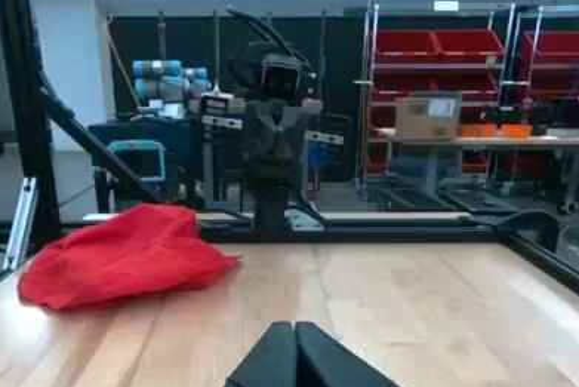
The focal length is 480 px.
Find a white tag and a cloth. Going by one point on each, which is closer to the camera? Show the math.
White tag: at (442, 107), depth ≈ 262.8 cm
Cloth: at (135, 255), depth ≈ 57.8 cm
Comparison: 57.8 < 262.8
Answer: cloth
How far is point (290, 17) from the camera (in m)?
3.619
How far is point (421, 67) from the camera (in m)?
3.534
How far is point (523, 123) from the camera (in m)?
2.900
